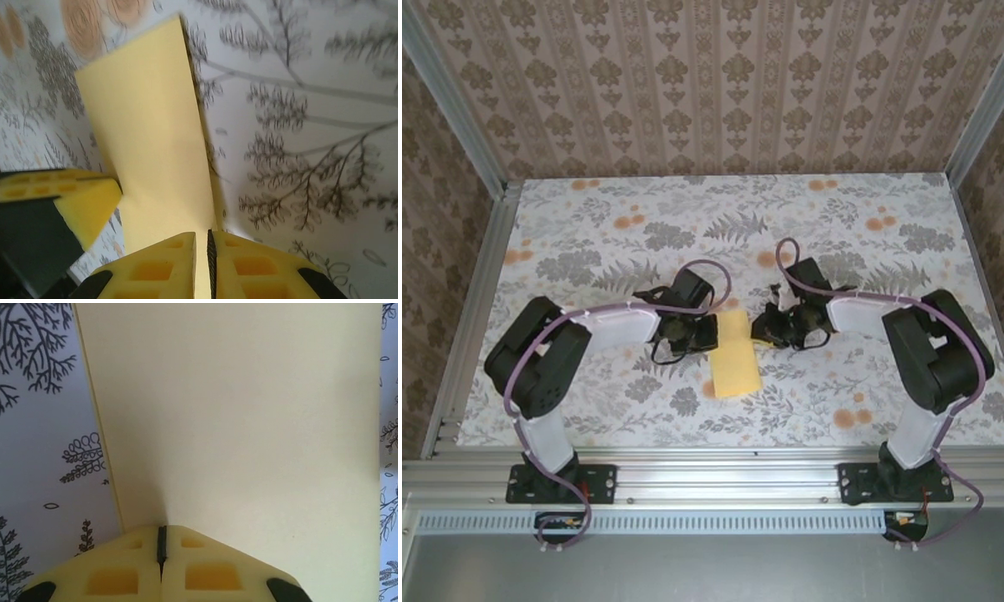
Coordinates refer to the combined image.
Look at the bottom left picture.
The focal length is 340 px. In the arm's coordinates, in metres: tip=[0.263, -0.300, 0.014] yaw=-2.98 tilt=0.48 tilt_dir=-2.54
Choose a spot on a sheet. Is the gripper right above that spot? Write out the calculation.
Sheet: at (238, 384)
Going straight down, the gripper lands at: (159, 540)
Error right in the picture ≈ 0.024 m
Error up in the picture ≈ 0.043 m
Picture right, in the arm's axes = (cos(yaw), sin(yaw)) = (cos(-2.98), sin(-2.98)) = (-0.987, -0.161)
Picture up, in the arm's axes = (-sin(yaw), cos(yaw)) = (0.161, -0.987)
Move = error right × picture right + error up × picture up = 0.024 × (-0.987, -0.161) + 0.043 × (0.161, -0.987) = (-0.017, -0.046) m
New position = tip + move = (0.263, -0.300) + (-0.017, -0.046) = (0.246, -0.346) m
Length of the move = √((-0.017)² + (-0.046)²) = 0.049 m
Lined up (within 0.02 m)? 0.049 ≥ 0.02, so no
